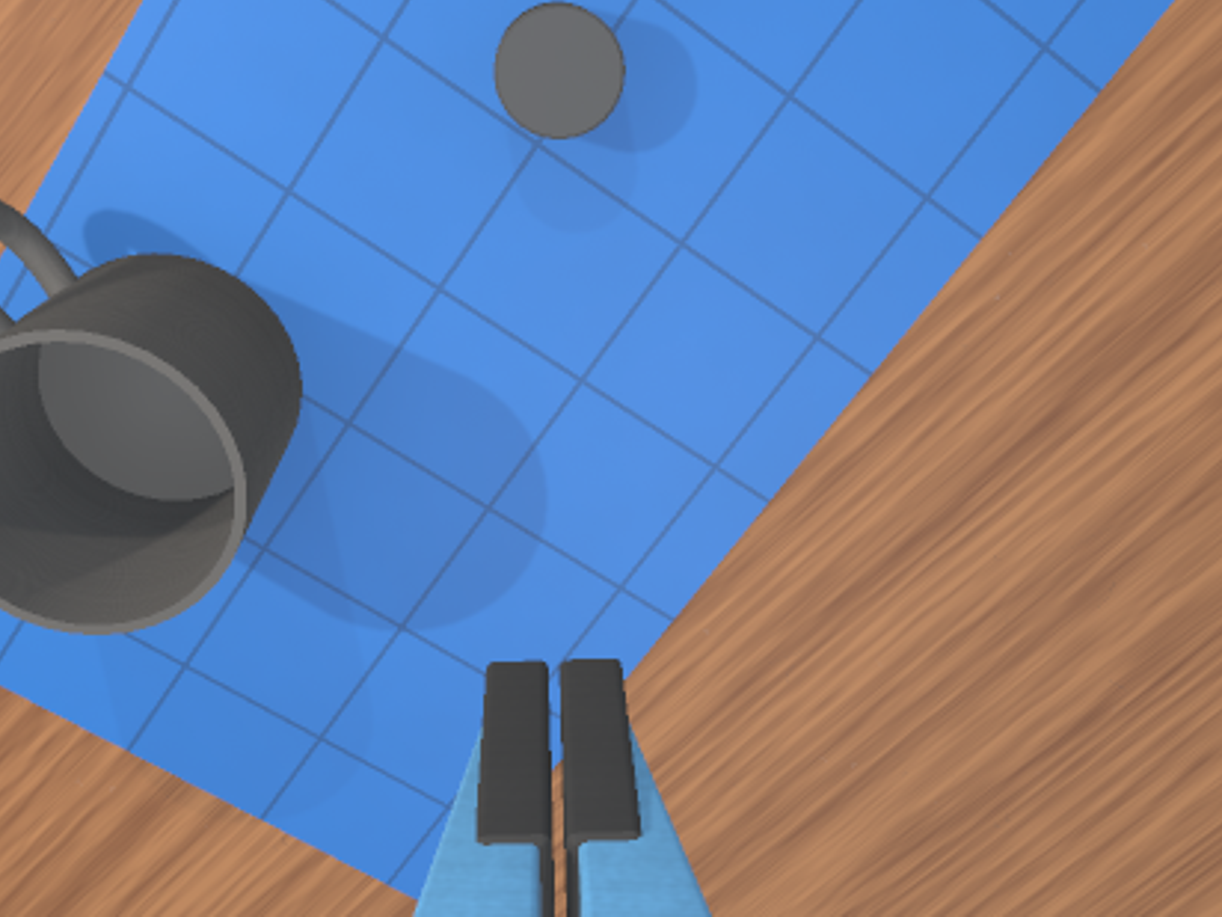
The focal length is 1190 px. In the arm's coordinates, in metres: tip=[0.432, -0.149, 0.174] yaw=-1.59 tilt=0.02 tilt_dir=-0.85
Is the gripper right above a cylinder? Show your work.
Cylinder: pixel (559, 69)
Going straight down, the gripper lands at: (529, 200)
Offset right in the image ≈ 0.009 m
Offset up in the image ≈ 0.040 m
Image right, in the arm's axes = (cos(yaw), sin(yaw)) = (cos(-1.59), sin(-1.59)) = (-0.019, -1.000)
Image up, in the arm's axes = (-sin(yaw), cos(yaw)) = (1.000, -0.019)
Move = offset right * image right + offset up * image up = 0.009 * (-0.019, -1.000) + 0.040 * (1.000, -0.019) = (0.040, -0.010) m
Target = tip + move = (0.432, -0.149) + (0.040, -0.010) = (0.472, -0.159) m
Length of the move = sqrt(0.040^2 + (-0.010)^2) = 0.041 m
Lined up (within 0.02 m)? 0.041 >= 0.02, so no
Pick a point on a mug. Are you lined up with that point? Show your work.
Mug: pixel (96, 434)
Going straight down, the gripper lands at: (529, 200)
Offset right in the image ≈ -0.141 m
Offset up in the image ≈ -0.071 m
Image right, in the arm's axes = (cos(yaw), sin(yaw)) = (cos(-1.59), sin(-1.59)) = (-0.019, -1.000)
Image up, in the arm's axes = (-sin(yaw), cos(yaw)) = (1.000, -0.019)
Move = offset right * image right + offset up * image up = -0.141 * (-0.019, -1.000) + (-0.071) * (1.000, -0.019) = (-0.068, 0.142) m
Target = tip + move = (0.432, -0.149) + (-0.068, 0.142) = (0.364, -0.007) m
Length of the move = sqrt((-0.068)^2 + 0.142^2) = 0.157 m
Lined up (within 0.02 m)? 0.157 >= 0.02, so no
